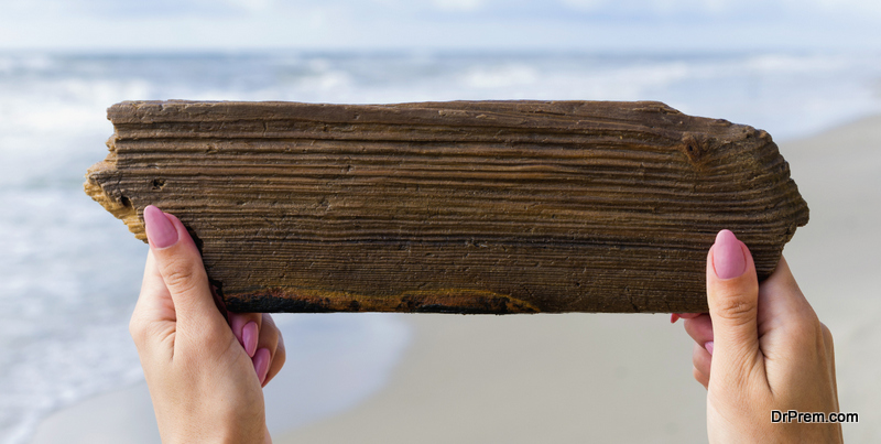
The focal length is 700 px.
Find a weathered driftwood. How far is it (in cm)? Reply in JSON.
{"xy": [454, 201], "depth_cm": 28.4}
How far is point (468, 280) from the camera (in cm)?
29.3
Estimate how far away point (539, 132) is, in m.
0.280
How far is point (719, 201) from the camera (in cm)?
28.3
